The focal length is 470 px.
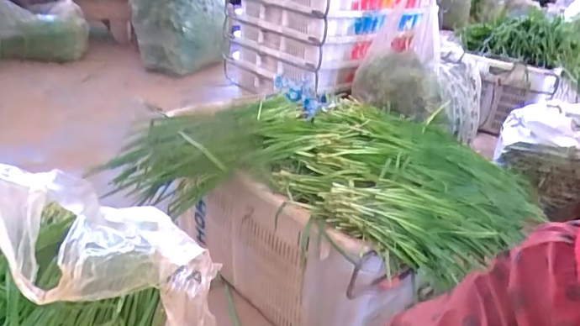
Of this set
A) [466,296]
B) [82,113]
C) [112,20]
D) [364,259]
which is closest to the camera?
[466,296]

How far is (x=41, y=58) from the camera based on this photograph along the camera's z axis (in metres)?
1.881

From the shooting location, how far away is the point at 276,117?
98.7 cm

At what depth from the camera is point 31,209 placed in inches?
22.49

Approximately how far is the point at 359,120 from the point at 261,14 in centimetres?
55.7

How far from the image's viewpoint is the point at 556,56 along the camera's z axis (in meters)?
1.976

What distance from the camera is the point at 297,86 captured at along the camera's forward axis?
1.063 meters

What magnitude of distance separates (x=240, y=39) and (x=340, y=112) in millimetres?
601

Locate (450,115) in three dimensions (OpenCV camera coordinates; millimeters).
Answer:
(423, -125, 1242)

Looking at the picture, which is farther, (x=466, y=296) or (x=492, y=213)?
(x=492, y=213)

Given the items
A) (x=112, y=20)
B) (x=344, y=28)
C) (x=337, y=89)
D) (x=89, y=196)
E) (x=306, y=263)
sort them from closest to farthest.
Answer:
(x=89, y=196), (x=306, y=263), (x=344, y=28), (x=337, y=89), (x=112, y=20)

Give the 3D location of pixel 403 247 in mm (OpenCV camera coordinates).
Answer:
(183, 136, 756)

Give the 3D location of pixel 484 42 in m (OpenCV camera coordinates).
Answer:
(0.798, -0.495, 1.928)

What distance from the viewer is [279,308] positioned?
97.1 cm

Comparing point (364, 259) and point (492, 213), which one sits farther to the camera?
point (492, 213)

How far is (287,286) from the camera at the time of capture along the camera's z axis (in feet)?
3.002

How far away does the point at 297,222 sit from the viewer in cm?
82.0

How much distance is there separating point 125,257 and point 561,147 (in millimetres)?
1249

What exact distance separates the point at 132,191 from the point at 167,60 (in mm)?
1173

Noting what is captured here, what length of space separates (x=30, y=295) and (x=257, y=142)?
1.481ft

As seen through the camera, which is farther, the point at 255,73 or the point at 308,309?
the point at 255,73

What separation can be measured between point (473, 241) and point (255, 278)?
0.447 meters

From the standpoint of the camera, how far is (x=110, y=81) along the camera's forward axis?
178.5 cm
